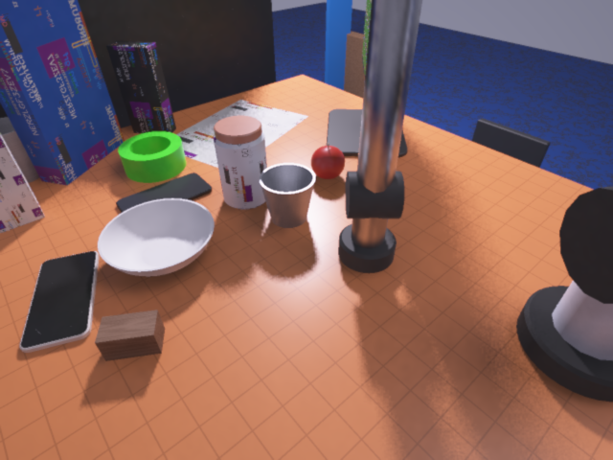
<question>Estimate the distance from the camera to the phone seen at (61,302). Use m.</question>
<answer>0.506 m.</answer>
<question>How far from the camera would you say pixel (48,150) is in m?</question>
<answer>0.683 m.</answer>
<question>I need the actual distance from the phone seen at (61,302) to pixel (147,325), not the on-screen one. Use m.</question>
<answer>0.151 m.</answer>
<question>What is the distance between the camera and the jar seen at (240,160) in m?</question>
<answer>0.602 m.</answer>
